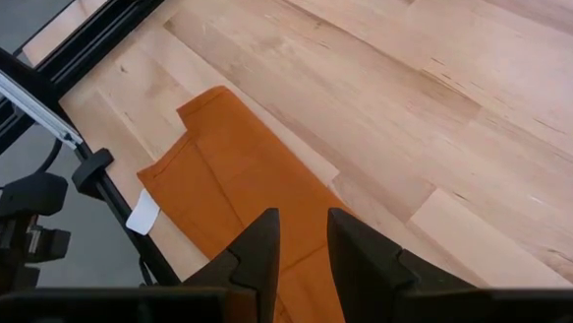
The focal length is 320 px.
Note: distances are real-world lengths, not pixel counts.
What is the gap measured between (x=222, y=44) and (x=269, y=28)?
0.070 meters

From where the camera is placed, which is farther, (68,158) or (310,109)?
(68,158)

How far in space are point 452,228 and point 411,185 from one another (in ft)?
0.169

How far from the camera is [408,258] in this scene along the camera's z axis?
0.070 m

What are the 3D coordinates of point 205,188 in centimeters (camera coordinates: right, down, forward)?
(-9.2, 3.1, 35.9)

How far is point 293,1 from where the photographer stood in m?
0.438

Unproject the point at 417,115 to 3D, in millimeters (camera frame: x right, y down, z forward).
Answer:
(134, -47, 330)

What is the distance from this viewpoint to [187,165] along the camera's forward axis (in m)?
0.377

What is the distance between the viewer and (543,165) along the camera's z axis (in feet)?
0.925

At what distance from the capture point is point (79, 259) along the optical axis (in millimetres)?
384

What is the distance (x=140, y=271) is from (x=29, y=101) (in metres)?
0.287

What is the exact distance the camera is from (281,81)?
0.392 m

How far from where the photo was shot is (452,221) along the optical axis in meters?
0.284

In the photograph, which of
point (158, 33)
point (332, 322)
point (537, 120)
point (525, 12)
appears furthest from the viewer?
point (158, 33)

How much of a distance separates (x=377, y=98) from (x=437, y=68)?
0.231 feet

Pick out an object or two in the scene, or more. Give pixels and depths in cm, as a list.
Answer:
- orange cloth [252,183]: 34.2 cm

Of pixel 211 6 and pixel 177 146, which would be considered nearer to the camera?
pixel 177 146

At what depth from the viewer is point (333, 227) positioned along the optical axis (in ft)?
0.320
